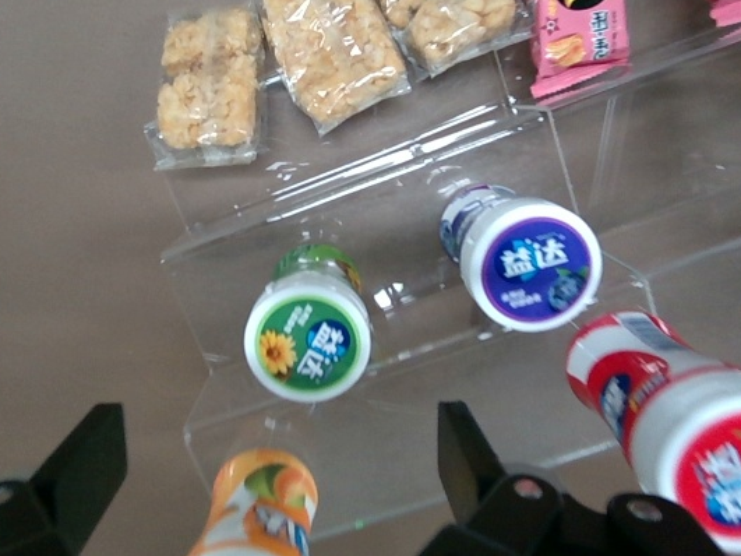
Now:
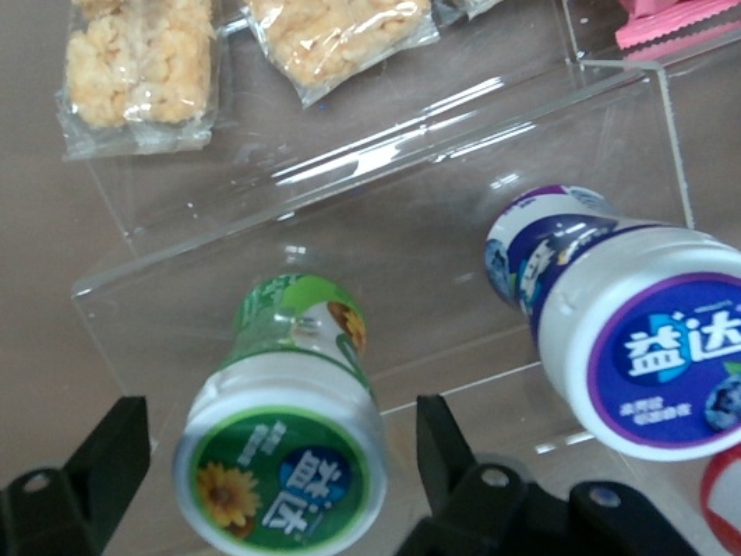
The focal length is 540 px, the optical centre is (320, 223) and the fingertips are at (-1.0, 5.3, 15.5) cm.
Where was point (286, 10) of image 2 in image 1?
[308, 71]
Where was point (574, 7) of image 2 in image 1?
[510, 69]
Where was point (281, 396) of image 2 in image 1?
[309, 290]
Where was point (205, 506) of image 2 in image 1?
[264, 360]
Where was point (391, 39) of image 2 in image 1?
[379, 91]
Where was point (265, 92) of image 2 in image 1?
[291, 127]
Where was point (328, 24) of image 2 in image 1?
[337, 80]
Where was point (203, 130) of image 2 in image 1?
[250, 151]
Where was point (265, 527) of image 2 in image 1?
[299, 374]
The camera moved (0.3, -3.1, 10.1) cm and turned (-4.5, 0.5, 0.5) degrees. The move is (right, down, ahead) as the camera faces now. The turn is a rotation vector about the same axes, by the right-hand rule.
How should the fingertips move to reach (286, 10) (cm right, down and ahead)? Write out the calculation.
Match in image 1: (308, 71)
Lens distortion: small
With the camera's turn undone = (308, 71) rotated by (4.5, -0.5, -0.5) degrees = (301, 24)
Parallax in x = 301 - 286 = 15 px
Pixels from centre = 301 - 320 = -19 px
Depth = (focal length * move right - pixels from centre * move ahead) / parallax = (540 * 0.3 - (-19) * 10.1) / 15 = (162 - (-191.9)) / 15 = 353.9 / 15 = 23.6 cm
Right of the camera = (x - centre x) * depth / focal length = (286 - 320) * 23.6 / 540 = -1.5 cm
Down from the camera = (y - centre y) * depth / focal length = (10 - 223) * 23.6 / 540 = -9.3 cm
From the fingertips = (right, down, depth) - fingertips = (-1.5, -9.3, 23.6) - (-1.0, 5.3, 15.5) = (-0.5, -14.6, 8.1) cm
Would closing now pinch that exact spot? no
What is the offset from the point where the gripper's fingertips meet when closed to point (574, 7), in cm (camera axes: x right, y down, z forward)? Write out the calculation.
Match in image 1: (510, 69)
Lens distortion: small
With the camera's turn undone = (510, 69) rotated by (4.5, -0.5, -0.5) degrees = (508, 21)
Parallax in x = 508 - 574 = -66 px
Pixels from centre = 508 - 320 = 188 px
Depth = (focal length * move right - pixels from centre * move ahead) / parallax = (540 * 0.3 - 188 * 10.1) / (-66) = (162 - 1898.8) / (-66) = -1736.8 / (-66) = 26.3 cm
Right of the camera: about 12.6 cm
Down from the camera: about -10.7 cm
From the fingertips = (right, down, depth) - fingertips = (12.6, -10.7, 26.3) - (-1.0, 5.3, 15.5) = (13.6, -16.0, 10.8) cm
Would closing now pinch that exact spot? no
